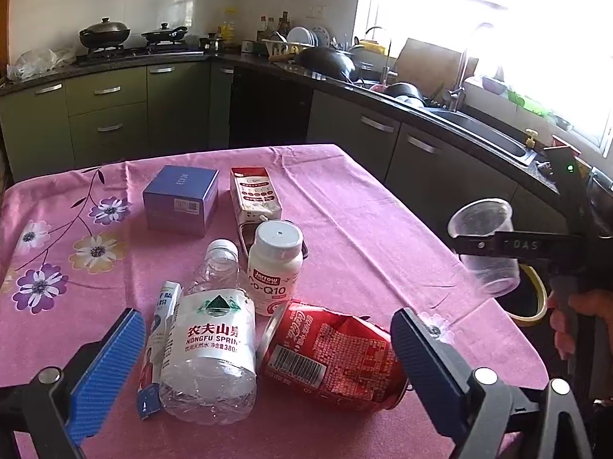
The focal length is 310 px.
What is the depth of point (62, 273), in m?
0.290
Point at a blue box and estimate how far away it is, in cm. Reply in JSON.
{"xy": [179, 199], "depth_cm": 34.2}
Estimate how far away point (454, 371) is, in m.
0.069
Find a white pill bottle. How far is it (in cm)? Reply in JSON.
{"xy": [276, 251], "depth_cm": 24.3}
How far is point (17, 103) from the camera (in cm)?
109.0
